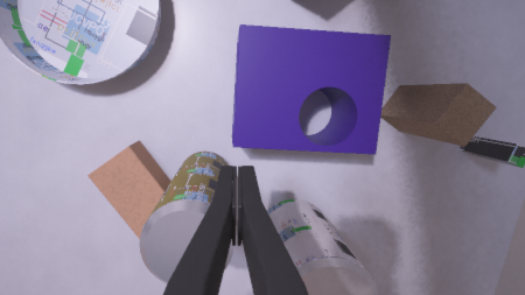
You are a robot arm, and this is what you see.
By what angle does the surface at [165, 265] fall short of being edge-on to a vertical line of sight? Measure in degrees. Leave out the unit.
90
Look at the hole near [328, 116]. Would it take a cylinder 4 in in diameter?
no
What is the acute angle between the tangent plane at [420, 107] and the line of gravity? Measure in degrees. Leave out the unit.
0
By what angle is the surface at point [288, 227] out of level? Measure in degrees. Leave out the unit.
90
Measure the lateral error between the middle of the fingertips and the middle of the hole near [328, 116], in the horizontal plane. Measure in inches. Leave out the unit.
3
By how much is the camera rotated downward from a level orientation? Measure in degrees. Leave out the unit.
76
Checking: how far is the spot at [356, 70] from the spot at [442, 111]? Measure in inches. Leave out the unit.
3
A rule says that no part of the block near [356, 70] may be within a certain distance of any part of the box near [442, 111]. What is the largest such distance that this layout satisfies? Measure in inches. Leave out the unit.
1
